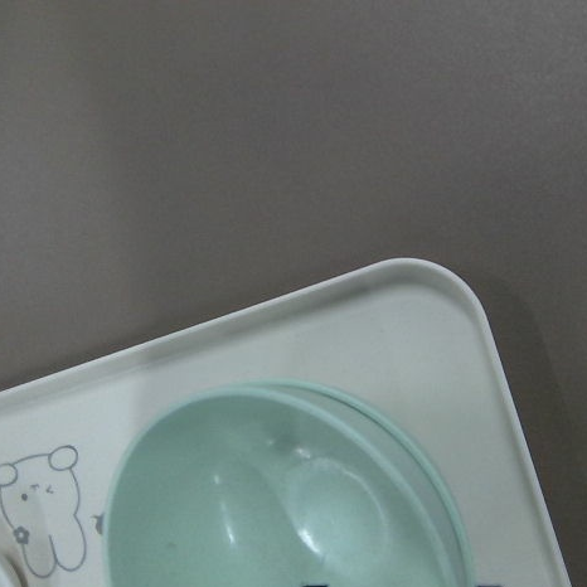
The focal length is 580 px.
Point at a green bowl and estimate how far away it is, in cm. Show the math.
Position in the image: (267, 490)
Edges: (110, 493), (449, 493)
Size in pixels = 449 - 110 = 339 px
True size: about 12.9 cm
Depth = focal length * true size / size in pixels = 580 * 12.9 / 339 = 22.1 cm
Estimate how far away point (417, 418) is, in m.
0.246
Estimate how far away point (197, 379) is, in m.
0.277
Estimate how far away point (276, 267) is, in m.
0.267
